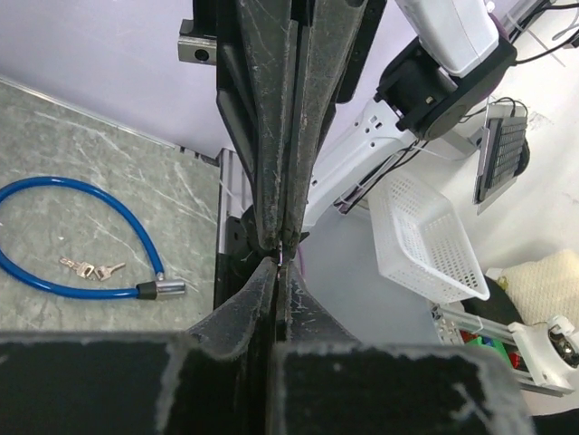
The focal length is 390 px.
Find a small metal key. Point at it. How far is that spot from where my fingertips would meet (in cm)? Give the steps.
Where the fingertips would meet: pixel (280, 266), depth ≈ 14.9 cm
Small metal key: pixel (82, 267), depth ≈ 48.7 cm
Ahead = object depth - fingertip depth = 48.7 - 14.9 = 33.8 cm
Right of the fingertips ≈ -26.2 cm
Down from the fingertips ≈ 4.2 cm
Total distance = sqrt(ahead^2 + right^2 + down^2) = sqrt(33.8^2 + (-26.2)^2 + 4.2^2) = 43.0 cm
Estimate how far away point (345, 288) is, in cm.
74.9
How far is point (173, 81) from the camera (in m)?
0.686
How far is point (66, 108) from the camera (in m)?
0.643
